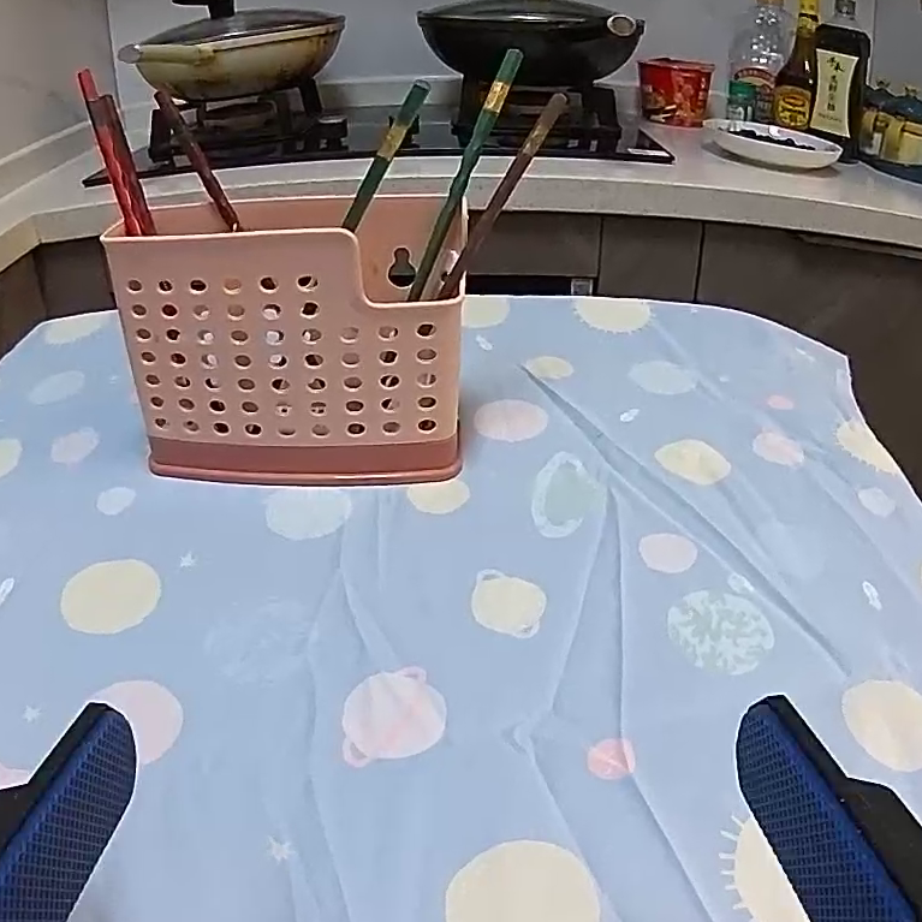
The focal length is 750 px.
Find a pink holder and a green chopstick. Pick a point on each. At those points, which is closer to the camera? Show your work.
Pink holder: pixel (281, 355), depth ~ 36.7 cm
Green chopstick: pixel (415, 100), depth ~ 29.0 cm
Compare the depths: 29.0 < 36.7
Closer to the camera: green chopstick
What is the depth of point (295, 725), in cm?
28.5
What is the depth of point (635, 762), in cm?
26.8
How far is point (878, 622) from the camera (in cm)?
31.9
